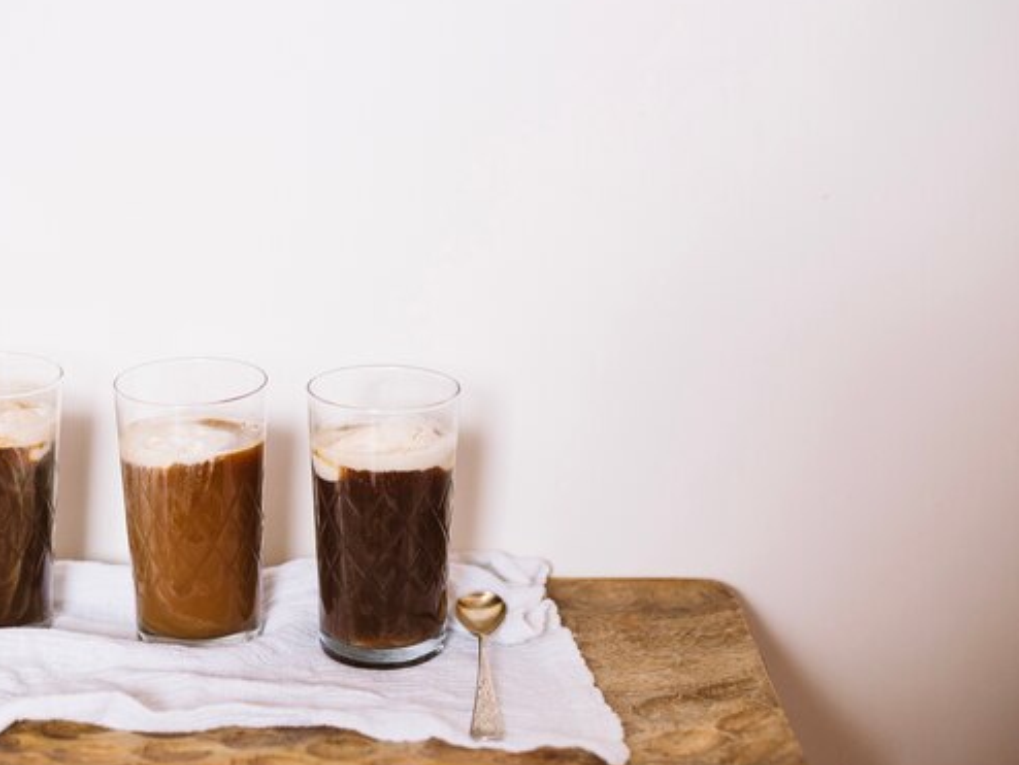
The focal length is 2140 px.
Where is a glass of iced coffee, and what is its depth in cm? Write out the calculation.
Pixel: (382, 510)
Edge pixels: (382, 366), (382, 664)
Size in the image = 664 - 366 = 298 px
Real size: about 15.6 cm
Distance = focal length * real size / size in the image = 2140 * 15.6 / 298 = 112.0 cm
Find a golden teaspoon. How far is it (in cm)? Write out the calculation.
Pixel: (483, 625)
Edge pixels: (479, 594), (487, 741)
Size in the image = sqrt((487 - 479)^2 + (741 - 594)^2) = 147 px
Real size: about 7.3 cm
Distance = focal length * real size / size in the image = 2140 * 7.3 / 147 = 106.3 cm
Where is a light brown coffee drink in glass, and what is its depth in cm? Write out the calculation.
Pixel: (194, 497)
Edge pixels: (188, 361), (199, 642)
Size in the image = sqrt((199 - 188)^2 + (642 - 361)^2) = 281 px
Real size: about 14.8 cm
Distance = focal length * real size / size in the image = 2140 * 14.8 / 281 = 112.7 cm
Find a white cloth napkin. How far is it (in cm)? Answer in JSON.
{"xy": [184, 681], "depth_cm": 108.3}
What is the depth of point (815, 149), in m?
1.215
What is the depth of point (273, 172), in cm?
121.4
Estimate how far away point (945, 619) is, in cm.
125.3
